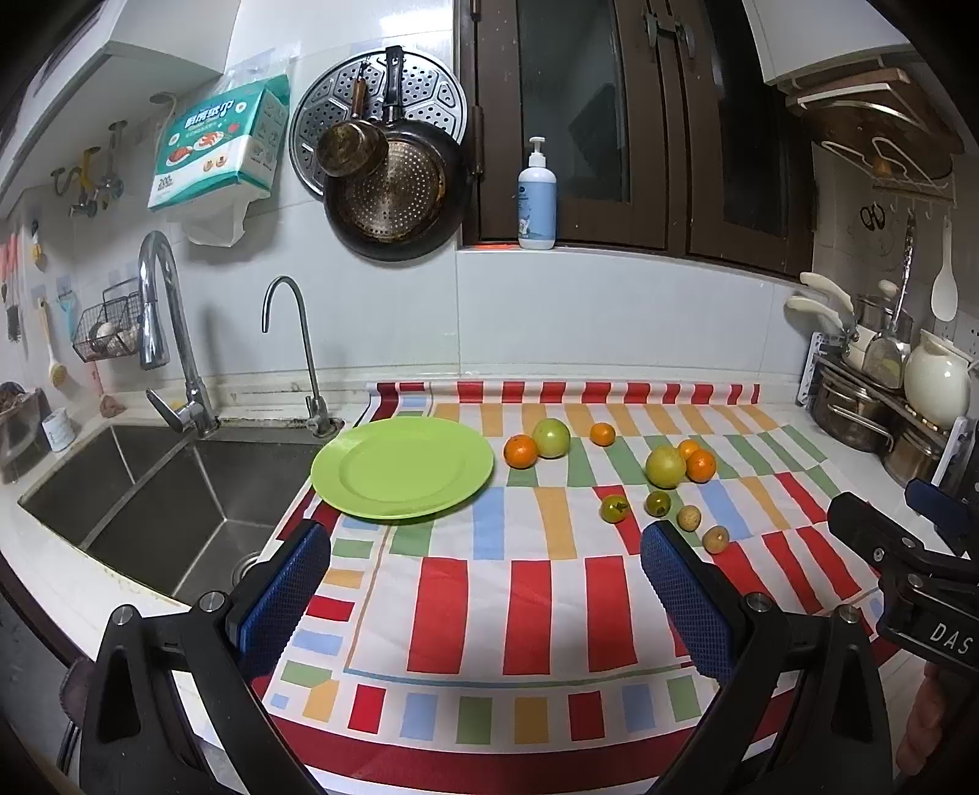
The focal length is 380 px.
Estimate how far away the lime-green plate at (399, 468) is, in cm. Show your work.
Real span ≈ 21.9 cm
Opposite edges: (311, 481), (493, 453)
Span in the image = √((493 - 311)² + (481 - 453)²) = 184 px
Depth = focal length · real span / span in the image = 380 · 21.9 / 184 = 45.2 cm
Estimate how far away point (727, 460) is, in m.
0.45
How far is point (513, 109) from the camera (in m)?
0.48
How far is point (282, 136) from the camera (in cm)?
42.3
